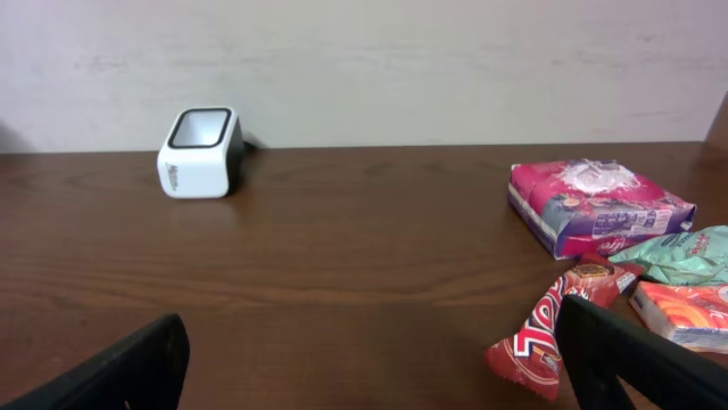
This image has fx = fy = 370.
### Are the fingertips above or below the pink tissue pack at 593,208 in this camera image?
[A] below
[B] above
A

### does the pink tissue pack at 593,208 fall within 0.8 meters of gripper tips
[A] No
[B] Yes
B

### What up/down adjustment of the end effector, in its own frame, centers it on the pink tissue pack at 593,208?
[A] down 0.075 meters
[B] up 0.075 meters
A

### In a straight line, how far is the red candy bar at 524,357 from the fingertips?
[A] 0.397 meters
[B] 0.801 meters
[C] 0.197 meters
C

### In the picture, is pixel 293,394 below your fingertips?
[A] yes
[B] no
A

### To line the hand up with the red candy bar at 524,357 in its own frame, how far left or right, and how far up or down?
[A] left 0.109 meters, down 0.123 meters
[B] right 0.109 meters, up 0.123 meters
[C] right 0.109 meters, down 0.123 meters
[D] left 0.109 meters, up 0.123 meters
C

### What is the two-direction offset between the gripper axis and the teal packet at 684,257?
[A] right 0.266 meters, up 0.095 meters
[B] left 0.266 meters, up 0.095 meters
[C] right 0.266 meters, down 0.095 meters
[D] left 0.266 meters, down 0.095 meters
C

